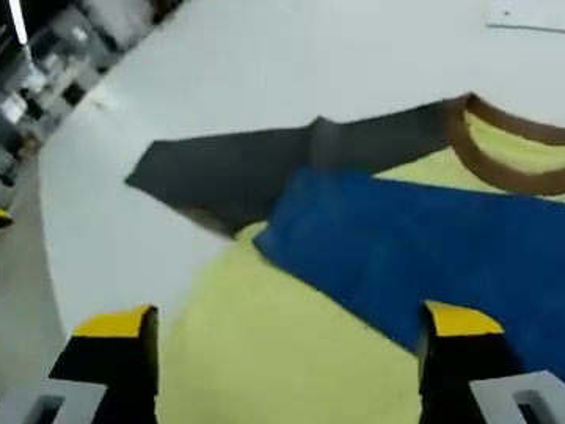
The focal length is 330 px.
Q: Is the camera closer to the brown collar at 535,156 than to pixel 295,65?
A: Yes.
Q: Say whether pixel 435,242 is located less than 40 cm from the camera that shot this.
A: Yes.
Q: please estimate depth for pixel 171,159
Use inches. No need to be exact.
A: 18
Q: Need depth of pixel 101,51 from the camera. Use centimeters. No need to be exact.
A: 473
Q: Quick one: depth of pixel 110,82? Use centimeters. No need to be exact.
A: 118
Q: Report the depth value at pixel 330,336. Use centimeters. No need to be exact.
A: 20
